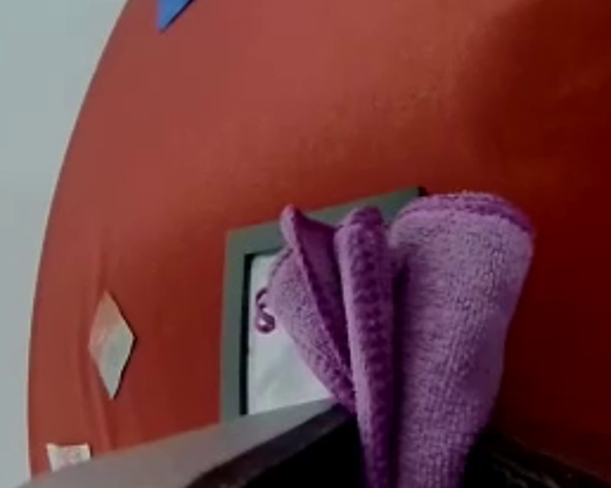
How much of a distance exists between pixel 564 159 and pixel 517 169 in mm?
20

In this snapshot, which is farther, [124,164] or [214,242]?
[124,164]

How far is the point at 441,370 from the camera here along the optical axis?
7.5 centimetres

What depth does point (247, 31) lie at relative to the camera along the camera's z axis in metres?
0.296

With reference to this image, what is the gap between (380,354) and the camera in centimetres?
8.1

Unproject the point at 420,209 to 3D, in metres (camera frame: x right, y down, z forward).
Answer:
(0.030, -0.009, 0.091)

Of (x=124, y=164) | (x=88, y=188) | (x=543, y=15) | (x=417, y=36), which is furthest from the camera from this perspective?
(x=88, y=188)

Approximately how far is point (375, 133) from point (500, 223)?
0.368ft

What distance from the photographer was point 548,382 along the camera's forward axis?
4.00 inches

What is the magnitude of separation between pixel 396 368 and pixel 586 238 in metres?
0.088

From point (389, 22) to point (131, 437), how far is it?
0.342 meters

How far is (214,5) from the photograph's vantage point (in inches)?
14.47

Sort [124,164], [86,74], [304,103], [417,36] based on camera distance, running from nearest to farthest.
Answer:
[417,36], [304,103], [124,164], [86,74]

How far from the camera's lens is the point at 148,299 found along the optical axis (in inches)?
10.78

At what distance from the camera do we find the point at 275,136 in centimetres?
22.6

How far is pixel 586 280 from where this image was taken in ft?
0.330

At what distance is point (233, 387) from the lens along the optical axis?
183mm

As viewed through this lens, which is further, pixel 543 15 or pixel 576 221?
pixel 543 15

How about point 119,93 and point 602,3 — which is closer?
point 602,3

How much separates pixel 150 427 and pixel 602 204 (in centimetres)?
29.7

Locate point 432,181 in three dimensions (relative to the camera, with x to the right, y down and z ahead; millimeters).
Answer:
(56, -28, 150)

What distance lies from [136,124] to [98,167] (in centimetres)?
8.5

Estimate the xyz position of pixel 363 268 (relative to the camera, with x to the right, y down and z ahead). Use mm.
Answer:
(13, 6, 83)
